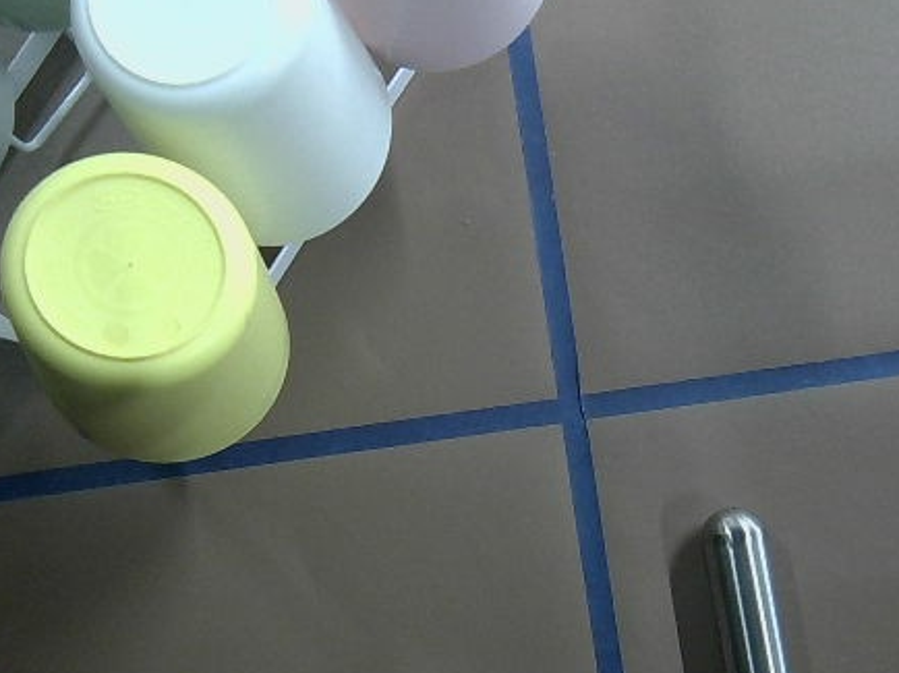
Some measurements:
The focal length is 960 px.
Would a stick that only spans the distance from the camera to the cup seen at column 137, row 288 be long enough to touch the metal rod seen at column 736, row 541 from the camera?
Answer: No.
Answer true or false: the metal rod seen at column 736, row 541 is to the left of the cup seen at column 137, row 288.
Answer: False.
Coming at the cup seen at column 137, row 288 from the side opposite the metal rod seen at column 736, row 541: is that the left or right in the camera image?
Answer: Left.
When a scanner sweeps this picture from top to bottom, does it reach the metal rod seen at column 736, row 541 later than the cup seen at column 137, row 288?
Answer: Yes.
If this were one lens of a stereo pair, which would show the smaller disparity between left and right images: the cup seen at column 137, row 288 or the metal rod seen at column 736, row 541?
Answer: The metal rod.
